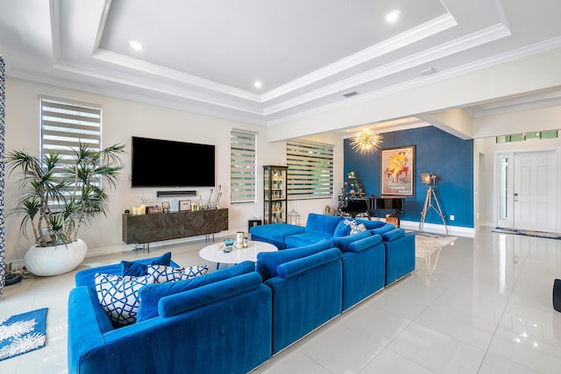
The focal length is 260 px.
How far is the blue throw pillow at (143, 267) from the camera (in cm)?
200.0
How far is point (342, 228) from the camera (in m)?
4.094
